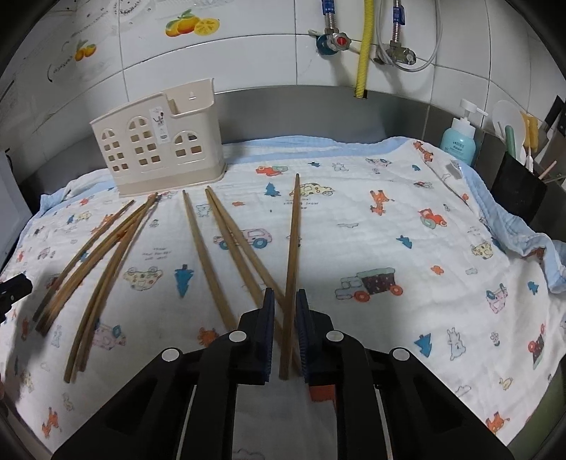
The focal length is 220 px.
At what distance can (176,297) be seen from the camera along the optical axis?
6.33 inches

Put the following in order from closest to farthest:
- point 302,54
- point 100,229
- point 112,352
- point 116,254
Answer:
1. point 112,352
2. point 116,254
3. point 100,229
4. point 302,54

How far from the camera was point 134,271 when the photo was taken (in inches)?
7.07

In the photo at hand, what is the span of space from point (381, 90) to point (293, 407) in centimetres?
51.7

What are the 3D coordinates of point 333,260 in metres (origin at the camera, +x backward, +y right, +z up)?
(-0.185, 0.044, -0.017)

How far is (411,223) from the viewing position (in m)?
0.21

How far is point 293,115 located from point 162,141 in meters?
0.24

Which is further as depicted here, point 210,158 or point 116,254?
point 210,158

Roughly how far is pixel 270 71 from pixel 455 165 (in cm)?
36.0

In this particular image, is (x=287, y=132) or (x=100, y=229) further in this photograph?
(x=287, y=132)

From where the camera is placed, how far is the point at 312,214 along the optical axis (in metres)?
0.23

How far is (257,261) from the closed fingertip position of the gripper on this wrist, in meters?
0.06

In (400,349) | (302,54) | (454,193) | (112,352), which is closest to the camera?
(400,349)

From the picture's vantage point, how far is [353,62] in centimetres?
29.7

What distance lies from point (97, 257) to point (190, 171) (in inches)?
6.69

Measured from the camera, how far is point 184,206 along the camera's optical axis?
250 millimetres

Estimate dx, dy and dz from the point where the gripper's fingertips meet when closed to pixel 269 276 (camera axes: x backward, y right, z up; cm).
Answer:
(-4.3, -1.2, 0.8)

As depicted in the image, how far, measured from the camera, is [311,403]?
0.10 m

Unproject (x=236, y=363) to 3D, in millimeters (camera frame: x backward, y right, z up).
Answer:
(-66, -16, -43)

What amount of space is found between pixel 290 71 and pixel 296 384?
0.44m

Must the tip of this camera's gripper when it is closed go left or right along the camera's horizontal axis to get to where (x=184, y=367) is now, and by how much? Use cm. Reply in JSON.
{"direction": "left", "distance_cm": 3.7}

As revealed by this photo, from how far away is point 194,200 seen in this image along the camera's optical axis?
0.846 ft

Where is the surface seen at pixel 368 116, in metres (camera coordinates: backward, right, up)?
(-0.361, 0.173, 0.250)

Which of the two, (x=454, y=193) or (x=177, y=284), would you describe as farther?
(x=454, y=193)

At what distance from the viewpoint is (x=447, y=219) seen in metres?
0.22

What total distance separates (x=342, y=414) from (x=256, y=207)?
219 mm

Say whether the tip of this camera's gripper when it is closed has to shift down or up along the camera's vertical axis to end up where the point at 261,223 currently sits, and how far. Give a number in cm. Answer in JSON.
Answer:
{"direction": "up", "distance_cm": 5.4}
